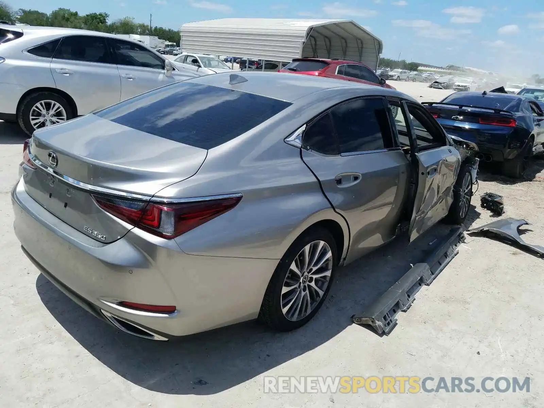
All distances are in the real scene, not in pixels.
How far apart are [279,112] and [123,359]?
68.5 inches

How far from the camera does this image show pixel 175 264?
210cm

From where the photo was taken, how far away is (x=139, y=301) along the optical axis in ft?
7.09

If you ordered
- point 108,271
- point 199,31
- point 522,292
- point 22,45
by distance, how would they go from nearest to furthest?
point 108,271 < point 522,292 < point 22,45 < point 199,31

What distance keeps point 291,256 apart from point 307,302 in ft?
1.69

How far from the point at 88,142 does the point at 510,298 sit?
11.5 feet

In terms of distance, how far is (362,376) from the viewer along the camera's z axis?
2.65 metres

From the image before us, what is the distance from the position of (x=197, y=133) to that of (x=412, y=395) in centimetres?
198

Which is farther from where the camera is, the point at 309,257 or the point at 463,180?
the point at 463,180

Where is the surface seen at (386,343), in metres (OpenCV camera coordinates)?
(0.77, 0.94, 2.98)

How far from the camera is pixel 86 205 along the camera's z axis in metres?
2.24

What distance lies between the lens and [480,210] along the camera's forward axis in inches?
238

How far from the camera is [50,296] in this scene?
119 inches

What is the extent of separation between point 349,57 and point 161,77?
20.8 metres

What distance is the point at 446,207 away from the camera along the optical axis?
4750 mm

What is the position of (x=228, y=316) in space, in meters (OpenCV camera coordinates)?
(-0.23, 0.62, 2.42)

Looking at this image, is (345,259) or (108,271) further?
(345,259)

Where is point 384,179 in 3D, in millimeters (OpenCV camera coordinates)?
(859, -190, 3375)

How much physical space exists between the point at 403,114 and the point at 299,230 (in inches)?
73.4

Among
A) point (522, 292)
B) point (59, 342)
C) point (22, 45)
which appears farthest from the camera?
point (22, 45)

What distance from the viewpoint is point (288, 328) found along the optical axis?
2877mm

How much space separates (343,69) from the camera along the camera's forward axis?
13516mm

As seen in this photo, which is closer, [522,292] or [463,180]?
[522,292]
